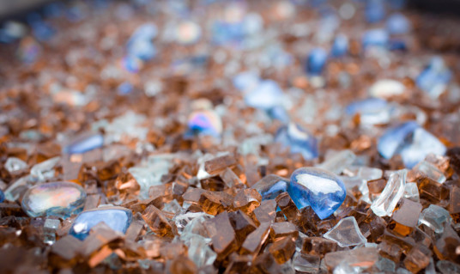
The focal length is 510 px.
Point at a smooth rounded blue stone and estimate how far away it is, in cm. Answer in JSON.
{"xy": [99, 216], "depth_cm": 14.3}
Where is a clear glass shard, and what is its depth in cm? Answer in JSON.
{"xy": [390, 194], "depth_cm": 15.3}
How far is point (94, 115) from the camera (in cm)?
21.5
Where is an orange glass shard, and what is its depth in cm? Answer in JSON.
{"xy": [157, 222], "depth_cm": 14.6}
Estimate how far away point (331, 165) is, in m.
0.17
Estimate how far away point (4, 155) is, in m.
0.19
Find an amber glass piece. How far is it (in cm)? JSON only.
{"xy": [221, 234], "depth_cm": 14.0}
